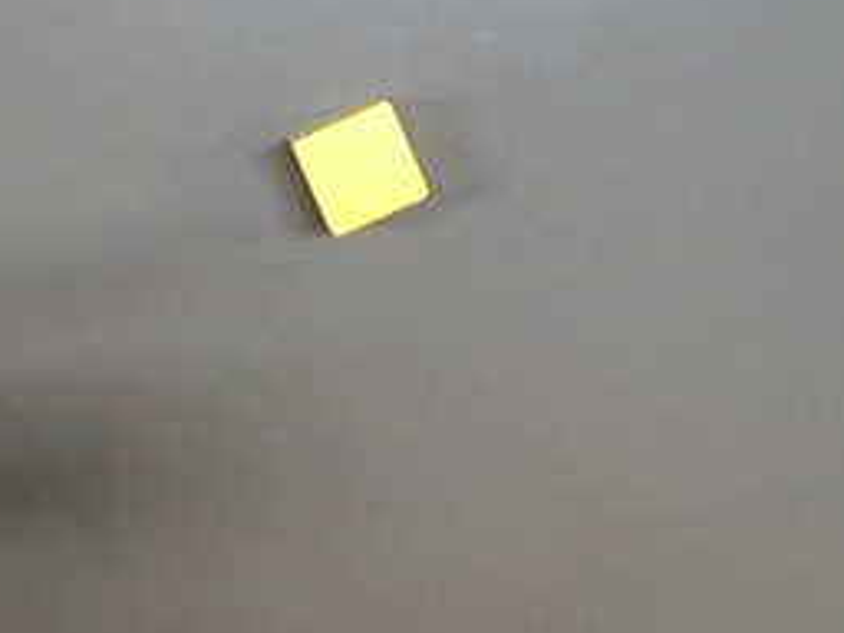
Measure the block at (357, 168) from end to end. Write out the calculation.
Physical span: about 5.2 cm
Edges: (309, 190), (409, 145)
Span in the image = sqrt((409 - 309)^2 + (190 - 145)^2) = 110 px
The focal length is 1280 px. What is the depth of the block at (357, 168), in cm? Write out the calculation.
Depth = focal length * physical span / span in the image = 1280 * 5.2 / 110 = 60.5 cm
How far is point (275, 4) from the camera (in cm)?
63.6
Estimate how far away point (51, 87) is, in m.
0.642
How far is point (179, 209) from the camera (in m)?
0.653
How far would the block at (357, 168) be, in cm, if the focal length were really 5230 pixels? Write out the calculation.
Depth = focal length * physical span / span in the image = 5230 * 5.2 / 110 = 247.2 cm
